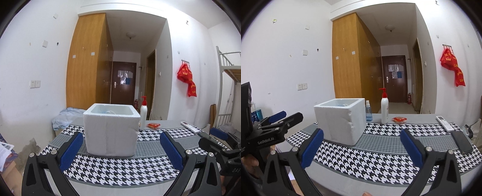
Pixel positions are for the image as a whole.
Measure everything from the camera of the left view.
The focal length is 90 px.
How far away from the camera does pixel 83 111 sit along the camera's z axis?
1.442 metres

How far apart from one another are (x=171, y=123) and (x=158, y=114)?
4.244 feet

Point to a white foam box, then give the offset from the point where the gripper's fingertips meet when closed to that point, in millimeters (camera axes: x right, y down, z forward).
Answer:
[110,129], offset (-31, 41, 145)

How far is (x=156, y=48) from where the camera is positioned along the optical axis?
6.315 feet

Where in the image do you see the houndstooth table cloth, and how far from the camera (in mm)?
[120,167], 250 mm

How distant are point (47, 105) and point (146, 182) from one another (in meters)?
1.347

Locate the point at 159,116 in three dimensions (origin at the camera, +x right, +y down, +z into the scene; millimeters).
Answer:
(804, 231, 1827)

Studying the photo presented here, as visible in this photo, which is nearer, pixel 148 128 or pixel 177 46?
pixel 148 128

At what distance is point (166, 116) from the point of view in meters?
1.539

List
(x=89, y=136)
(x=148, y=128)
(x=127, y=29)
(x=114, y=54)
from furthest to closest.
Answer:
(x=114, y=54)
(x=127, y=29)
(x=148, y=128)
(x=89, y=136)

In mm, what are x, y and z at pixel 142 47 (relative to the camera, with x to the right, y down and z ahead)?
(823, -2181, 2938)

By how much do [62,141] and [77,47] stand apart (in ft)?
5.332

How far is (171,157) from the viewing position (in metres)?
0.074

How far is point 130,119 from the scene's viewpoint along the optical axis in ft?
0.896

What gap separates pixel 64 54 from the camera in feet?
3.873

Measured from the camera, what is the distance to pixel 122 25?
168.6 centimetres

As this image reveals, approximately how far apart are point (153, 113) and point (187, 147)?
74.40 inches

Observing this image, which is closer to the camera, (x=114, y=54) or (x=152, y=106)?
(x=152, y=106)

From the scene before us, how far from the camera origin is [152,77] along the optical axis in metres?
2.701
